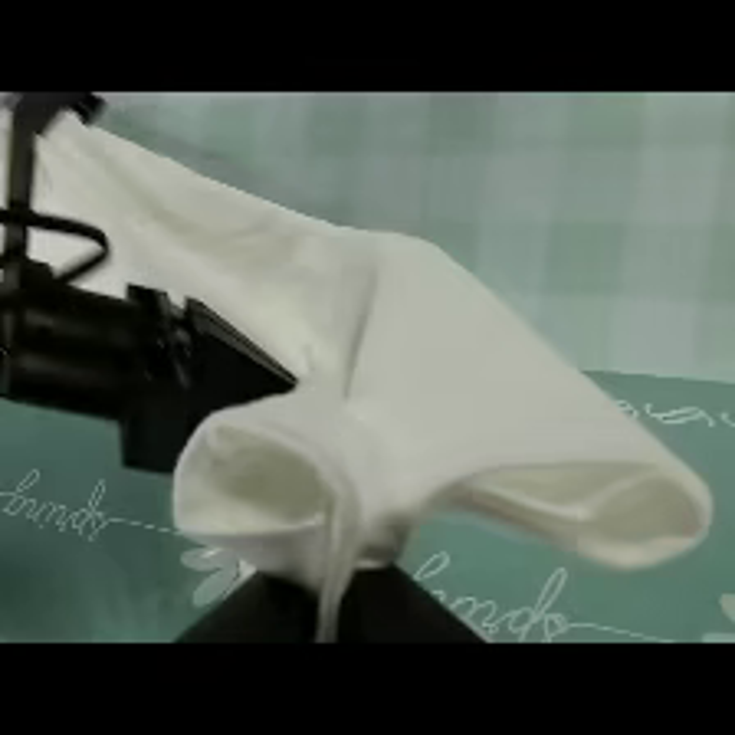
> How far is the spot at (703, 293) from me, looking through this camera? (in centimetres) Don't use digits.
thirty-nine centimetres
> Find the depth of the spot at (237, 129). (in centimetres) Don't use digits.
fifty centimetres
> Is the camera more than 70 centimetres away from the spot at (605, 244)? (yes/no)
no
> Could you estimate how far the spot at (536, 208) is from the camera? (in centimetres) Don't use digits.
forty-two centimetres
